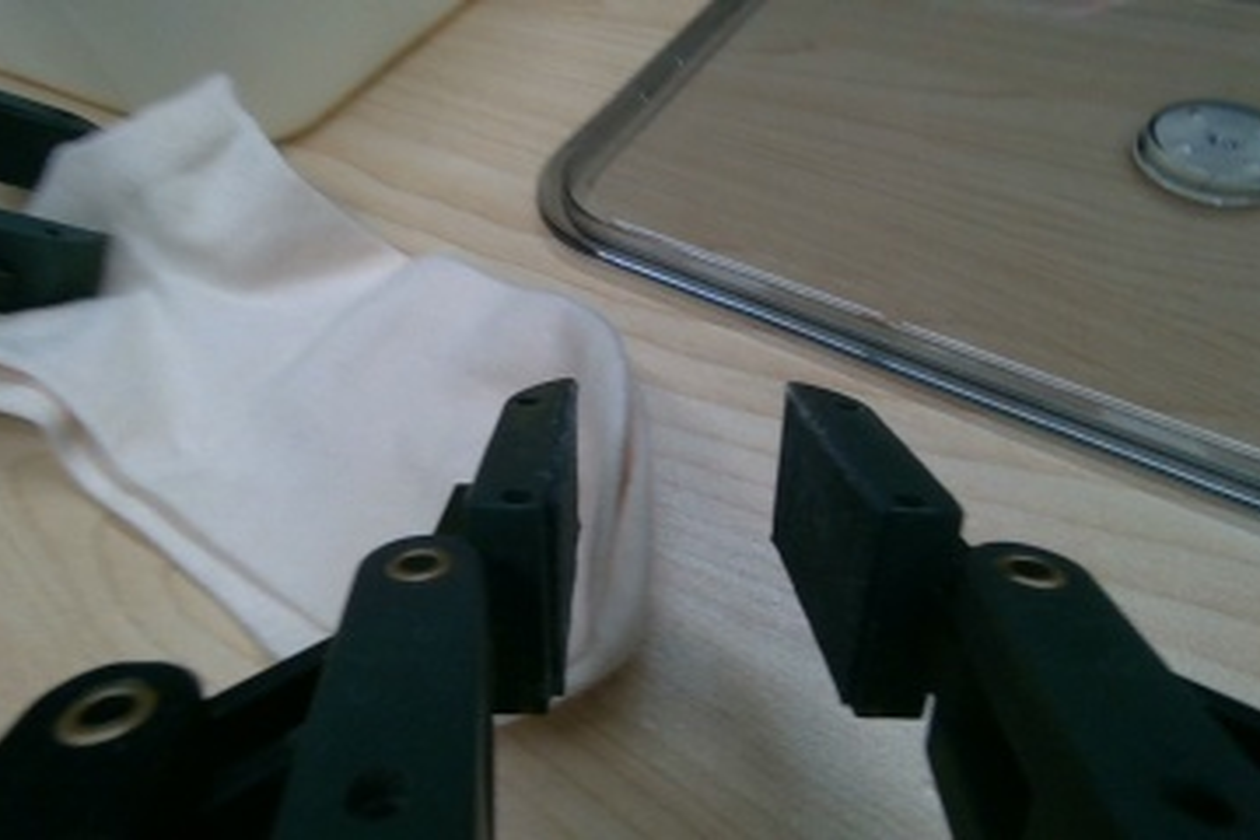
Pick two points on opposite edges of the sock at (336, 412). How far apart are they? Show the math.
True size ≈ 8.6 cm
Edge pixels: (215, 594), (441, 257)
Size in the image = √((441 − 215)² + (594 − 257)²) = 406 px
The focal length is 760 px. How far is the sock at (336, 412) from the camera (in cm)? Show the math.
Distance from the camera = focal length × true size / size in the image = 760 × 8.6 / 406 = 16.1 cm
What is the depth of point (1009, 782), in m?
0.062
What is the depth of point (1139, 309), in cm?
16.5
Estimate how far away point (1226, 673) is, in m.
0.121
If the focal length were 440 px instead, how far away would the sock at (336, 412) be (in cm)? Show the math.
Distance from the camera = focal length × true size / size in the image = 440 × 8.6 / 406 = 9.3 cm
